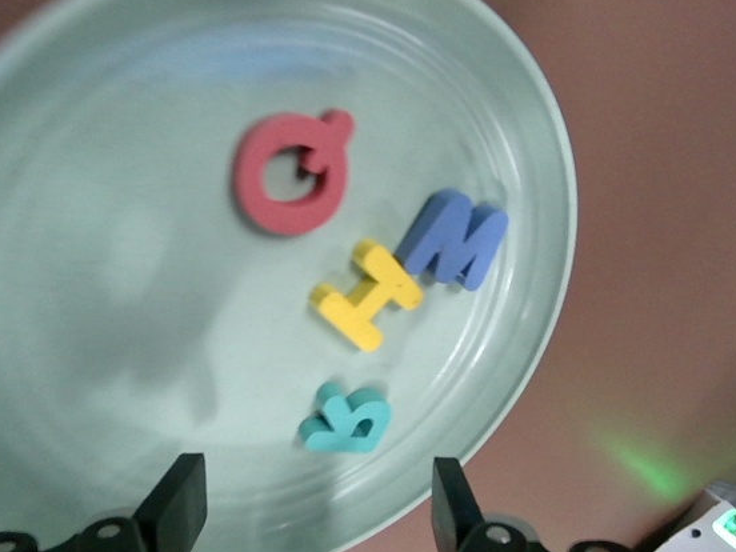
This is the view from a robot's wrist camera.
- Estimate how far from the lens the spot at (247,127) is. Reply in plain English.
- Along the camera's viewing axis, the spot at (247,127) is 140 millimeters out.
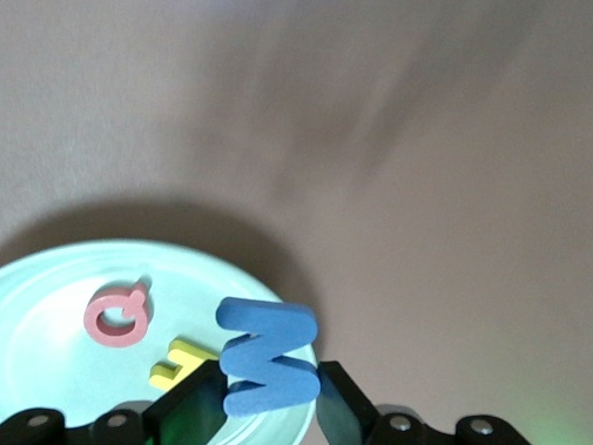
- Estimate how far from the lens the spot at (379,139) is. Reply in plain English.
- Along the camera's viewing axis, the spot at (379,139) is 224 millimeters out.
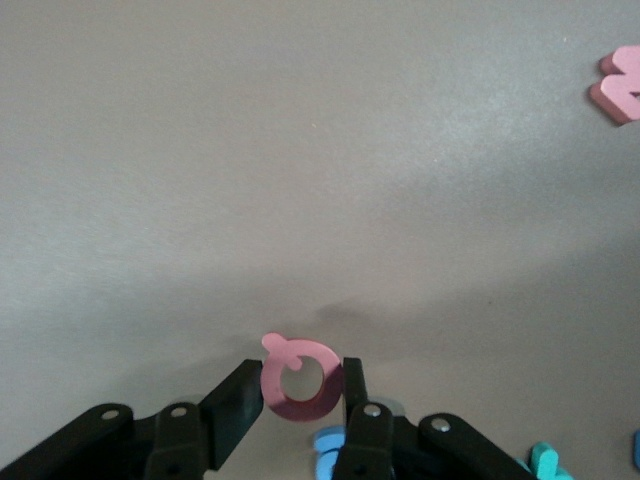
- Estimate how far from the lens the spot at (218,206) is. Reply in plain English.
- Along the camera's viewing axis, the spot at (218,206) is 196 millimeters out.
